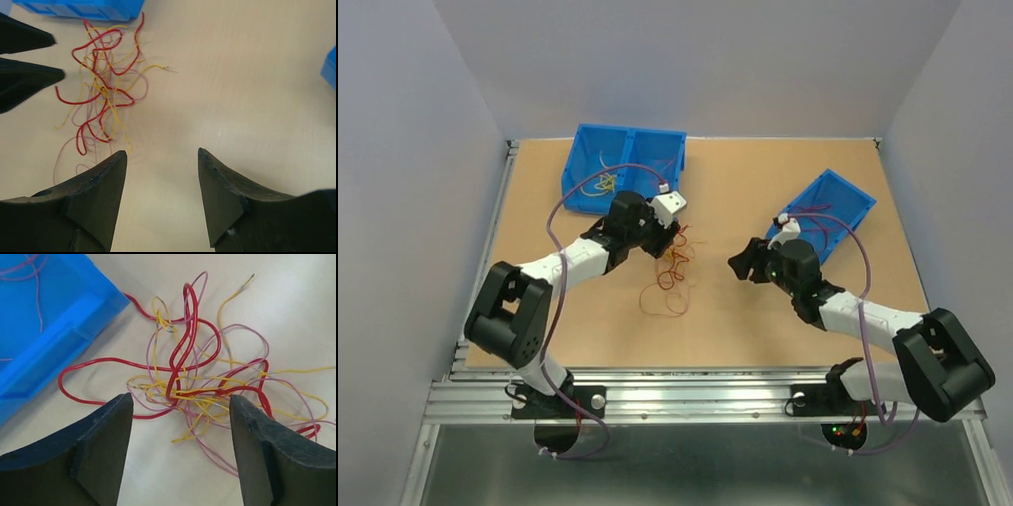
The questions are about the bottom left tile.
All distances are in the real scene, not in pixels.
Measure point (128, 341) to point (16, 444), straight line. 5.1 inches.
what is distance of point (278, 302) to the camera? 9.1 inches.
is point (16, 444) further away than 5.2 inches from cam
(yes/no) Yes.
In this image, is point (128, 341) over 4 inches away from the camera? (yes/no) Yes.
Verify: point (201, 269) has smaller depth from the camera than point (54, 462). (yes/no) No.
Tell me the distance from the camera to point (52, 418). 10.2 inches.
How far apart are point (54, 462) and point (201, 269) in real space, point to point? 8.4 inches.
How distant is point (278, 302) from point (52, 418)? 8.3 inches.
